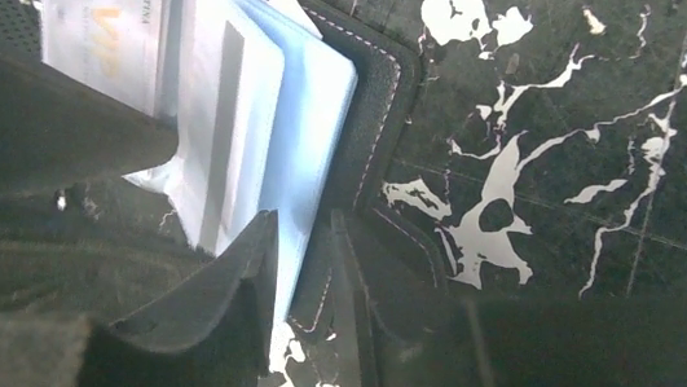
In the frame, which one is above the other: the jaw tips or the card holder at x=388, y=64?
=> The card holder at x=388, y=64.
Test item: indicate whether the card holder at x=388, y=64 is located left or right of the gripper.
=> Right.
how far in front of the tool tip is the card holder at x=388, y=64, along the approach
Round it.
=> Roughly 2 centimetres.
